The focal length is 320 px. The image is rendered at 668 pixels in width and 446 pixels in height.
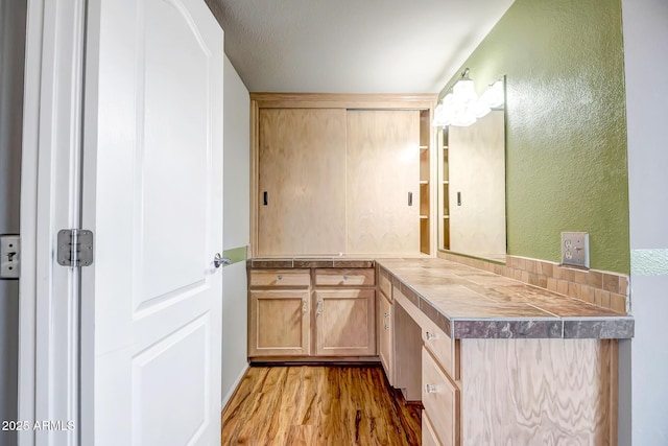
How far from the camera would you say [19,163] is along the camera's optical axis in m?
0.75

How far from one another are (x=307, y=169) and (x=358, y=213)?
1.84 ft

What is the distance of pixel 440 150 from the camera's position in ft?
8.15

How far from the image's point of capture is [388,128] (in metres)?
2.68

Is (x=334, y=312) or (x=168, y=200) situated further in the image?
(x=334, y=312)

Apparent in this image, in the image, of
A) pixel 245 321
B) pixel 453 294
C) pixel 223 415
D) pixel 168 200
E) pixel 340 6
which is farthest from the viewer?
pixel 245 321

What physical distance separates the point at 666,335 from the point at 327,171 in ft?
7.00

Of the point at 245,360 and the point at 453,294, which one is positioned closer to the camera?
the point at 453,294

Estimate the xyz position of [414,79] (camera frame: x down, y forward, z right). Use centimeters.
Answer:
(-105, 233, 59)

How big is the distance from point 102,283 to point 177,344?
1.32ft

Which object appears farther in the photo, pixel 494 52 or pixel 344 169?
pixel 344 169

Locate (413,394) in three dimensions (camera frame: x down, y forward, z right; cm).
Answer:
(103, 192, 48)

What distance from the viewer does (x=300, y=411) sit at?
187 centimetres

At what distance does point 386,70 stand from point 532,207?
1371 millimetres

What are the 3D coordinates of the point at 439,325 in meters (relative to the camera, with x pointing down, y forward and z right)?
(0.31, 0.96, 0.32)

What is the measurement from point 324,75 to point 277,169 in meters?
0.81

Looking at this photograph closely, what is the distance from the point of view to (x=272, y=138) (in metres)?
2.63

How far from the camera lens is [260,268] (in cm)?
245

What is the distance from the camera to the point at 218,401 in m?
1.33

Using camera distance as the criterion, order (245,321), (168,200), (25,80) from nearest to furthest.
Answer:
(25,80), (168,200), (245,321)

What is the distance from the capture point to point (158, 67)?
94cm

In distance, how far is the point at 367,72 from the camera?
7.29ft

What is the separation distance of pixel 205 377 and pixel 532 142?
64.7 inches
